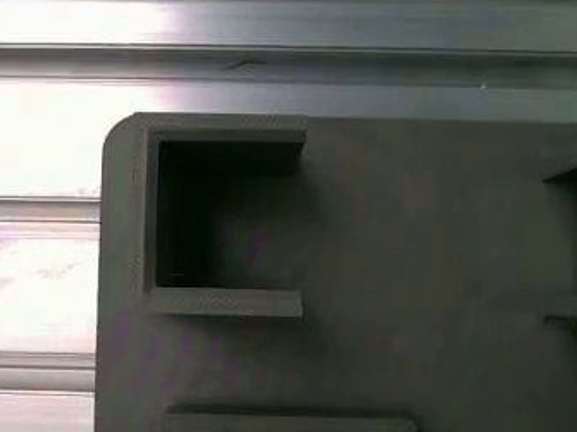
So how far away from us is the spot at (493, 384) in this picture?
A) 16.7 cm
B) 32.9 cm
A) 16.7 cm

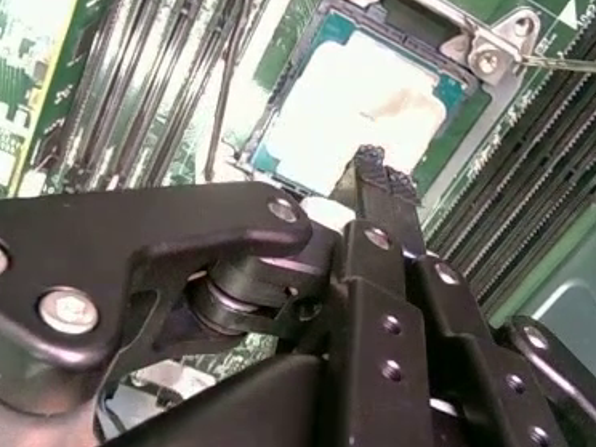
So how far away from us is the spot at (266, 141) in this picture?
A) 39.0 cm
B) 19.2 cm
B) 19.2 cm

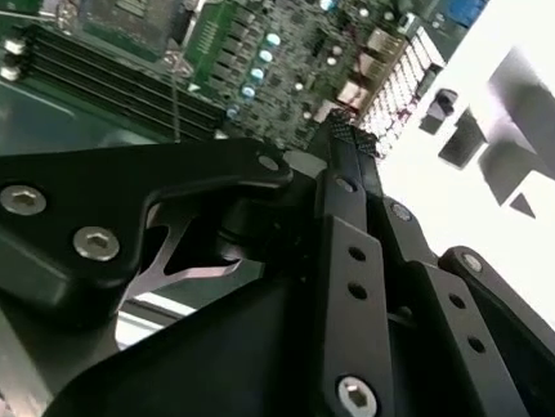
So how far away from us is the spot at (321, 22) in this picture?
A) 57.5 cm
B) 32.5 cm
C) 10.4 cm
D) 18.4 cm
B) 32.5 cm

